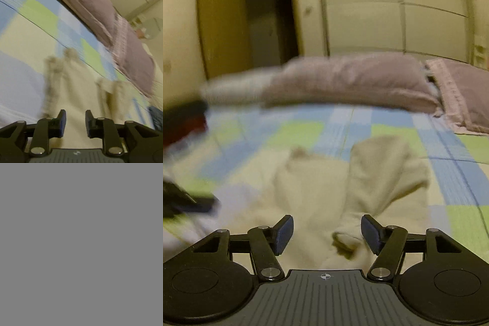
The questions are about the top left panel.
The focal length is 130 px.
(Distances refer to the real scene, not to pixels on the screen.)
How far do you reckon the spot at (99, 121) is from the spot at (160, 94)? 134.0 cm
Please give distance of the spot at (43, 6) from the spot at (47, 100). 37.9 cm
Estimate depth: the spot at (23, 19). 29.8 cm
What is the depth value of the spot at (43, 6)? 43.0 cm
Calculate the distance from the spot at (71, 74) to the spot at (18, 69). 10.9 cm
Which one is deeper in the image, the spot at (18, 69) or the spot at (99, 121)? the spot at (18, 69)
